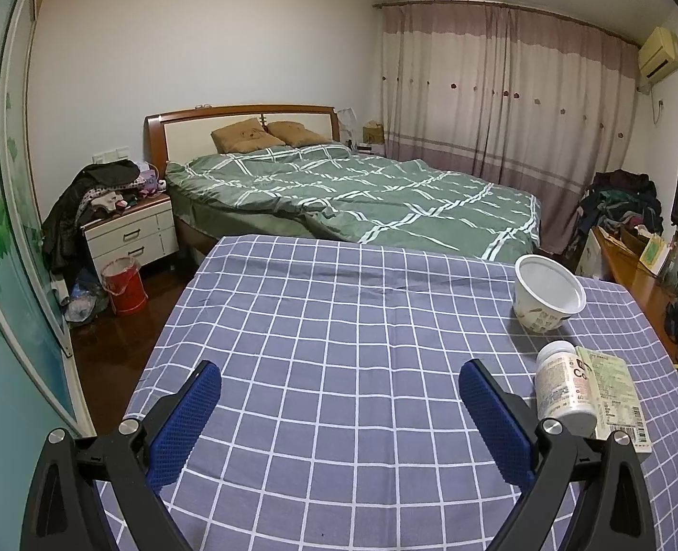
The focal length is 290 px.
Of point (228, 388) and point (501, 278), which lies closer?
point (228, 388)

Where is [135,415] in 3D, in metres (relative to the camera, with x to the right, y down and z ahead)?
(-0.153, 0.104, 0.162)

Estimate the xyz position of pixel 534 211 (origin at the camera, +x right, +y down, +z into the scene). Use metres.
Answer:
(1.212, -0.408, 1.504)

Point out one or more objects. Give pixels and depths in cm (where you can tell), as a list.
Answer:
- flattened pale green carton [614,395]
- white paper cup [547,299]
- white bottle [564,385]: 15.4 cm

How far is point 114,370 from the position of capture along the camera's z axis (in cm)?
102.8

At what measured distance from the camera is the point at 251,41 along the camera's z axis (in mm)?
1815

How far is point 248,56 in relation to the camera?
1875 millimetres

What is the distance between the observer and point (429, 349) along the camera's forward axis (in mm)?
248

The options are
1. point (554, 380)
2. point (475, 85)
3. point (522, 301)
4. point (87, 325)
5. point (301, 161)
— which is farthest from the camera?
point (475, 85)

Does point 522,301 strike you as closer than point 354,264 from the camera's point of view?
Yes

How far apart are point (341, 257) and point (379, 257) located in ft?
0.148

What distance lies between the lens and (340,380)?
21.6 centimetres

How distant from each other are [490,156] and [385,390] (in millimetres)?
3107

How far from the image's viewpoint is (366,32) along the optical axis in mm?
2646

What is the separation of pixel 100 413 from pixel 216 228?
3.407 ft

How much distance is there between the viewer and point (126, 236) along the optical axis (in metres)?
1.385

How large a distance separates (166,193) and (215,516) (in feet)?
6.507

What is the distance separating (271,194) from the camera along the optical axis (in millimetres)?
1238
